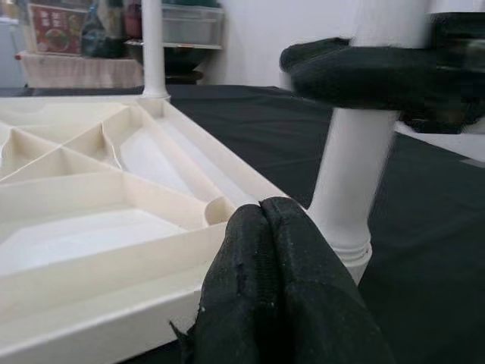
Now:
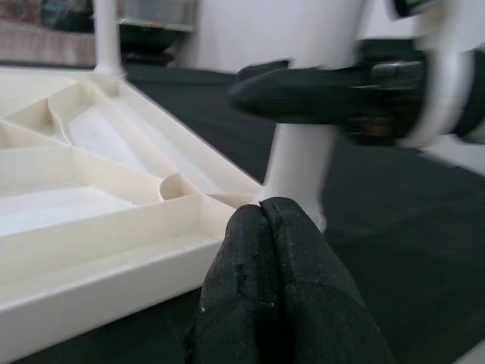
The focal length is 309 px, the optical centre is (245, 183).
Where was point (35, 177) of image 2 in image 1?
[90, 202]
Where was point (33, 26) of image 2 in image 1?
[74, 55]
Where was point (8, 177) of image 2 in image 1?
[67, 202]
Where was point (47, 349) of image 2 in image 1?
out of view
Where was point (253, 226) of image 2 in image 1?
on the gripper
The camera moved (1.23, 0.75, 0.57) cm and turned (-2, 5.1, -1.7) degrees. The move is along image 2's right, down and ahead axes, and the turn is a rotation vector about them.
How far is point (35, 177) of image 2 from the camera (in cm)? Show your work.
Same point in image 1: (90, 202)
Lens distortion: small
Corrected for the turn = (90, 202) rotated by (2, -5.1, 1.7) degrees = (54, 187)
Parallax in x = 54 − 35 = 19 px
Pixels from centre = 54 − 245 = -191 px
Depth = (focal length × move right − pixels from centre × move ahead) ÷ parallax = (309 × 1.23 − (-191) × 0.57) ÷ 19 = (380.07 − (-108.87)) ÷ 19 = 488.94 ÷ 19 = 25.7 cm
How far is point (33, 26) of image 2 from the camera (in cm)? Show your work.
Same point in image 1: (74, 55)
Lens distortion: small
Corrected for the turn = (74, 55) rotated by (2, -5.1, 1.7) degrees = (37, 29)
Parallax in x = 37 − 33 = 4 px, too small to triangulate
Estimated depth ≈ 108.4 cm
